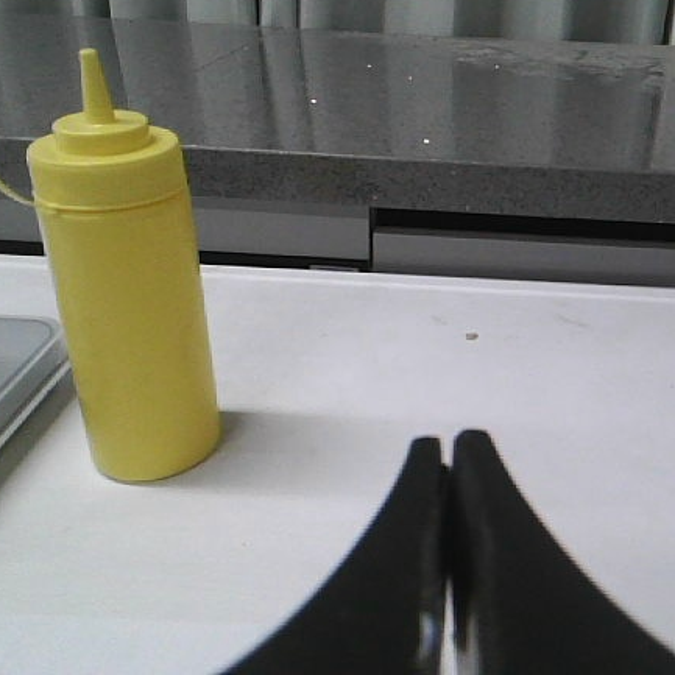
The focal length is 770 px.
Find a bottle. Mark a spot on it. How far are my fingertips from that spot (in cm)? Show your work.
Where the fingertips would meet: at (468, 493), depth ≈ 11.7 cm
Bottle: at (108, 176), depth ≈ 30.3 cm
Ahead = object depth − fingertip depth = 30.3 − 11.7 = 18.6 cm
Right of the fingertips ≈ -13.7 cm
Down from the fingertips ≈ -7.3 cm
Distance = √(ahead² + right² + down²) = √(18.6² + (-13.7)² + (-7.3)²) = 24.2 cm
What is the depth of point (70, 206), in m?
0.300
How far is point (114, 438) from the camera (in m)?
0.349
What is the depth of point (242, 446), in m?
0.401
